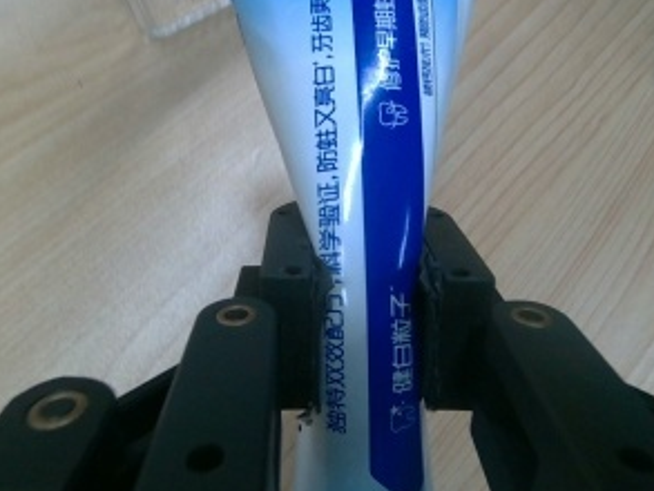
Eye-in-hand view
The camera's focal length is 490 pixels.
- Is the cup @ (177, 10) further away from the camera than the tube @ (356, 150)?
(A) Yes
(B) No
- A
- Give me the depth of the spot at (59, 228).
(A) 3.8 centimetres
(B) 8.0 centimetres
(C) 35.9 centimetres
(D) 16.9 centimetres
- D
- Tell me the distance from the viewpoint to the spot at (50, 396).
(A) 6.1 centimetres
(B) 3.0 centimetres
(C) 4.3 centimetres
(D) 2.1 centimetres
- A
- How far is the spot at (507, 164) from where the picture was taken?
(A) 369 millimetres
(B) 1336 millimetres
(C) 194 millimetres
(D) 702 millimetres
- C
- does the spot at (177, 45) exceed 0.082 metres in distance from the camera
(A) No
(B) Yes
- B
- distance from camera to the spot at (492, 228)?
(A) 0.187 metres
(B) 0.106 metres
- A
